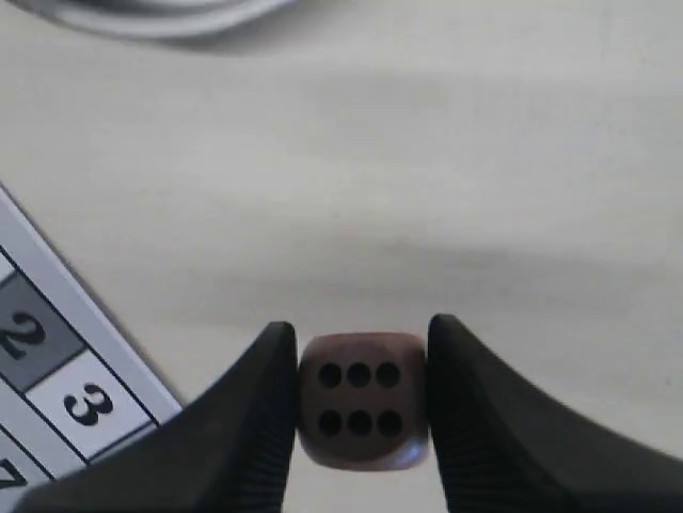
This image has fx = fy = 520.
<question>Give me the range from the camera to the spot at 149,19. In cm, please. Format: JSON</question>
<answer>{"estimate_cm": 21}</answer>
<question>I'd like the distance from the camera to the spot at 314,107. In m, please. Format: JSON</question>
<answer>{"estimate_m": 0.21}</answer>
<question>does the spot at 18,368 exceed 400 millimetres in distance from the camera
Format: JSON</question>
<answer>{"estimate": false}</answer>
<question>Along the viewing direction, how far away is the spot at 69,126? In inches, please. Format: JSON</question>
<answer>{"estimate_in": 9}</answer>
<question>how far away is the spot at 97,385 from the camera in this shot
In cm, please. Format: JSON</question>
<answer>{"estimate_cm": 24}</answer>
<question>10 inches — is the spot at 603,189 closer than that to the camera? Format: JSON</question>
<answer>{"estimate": true}</answer>
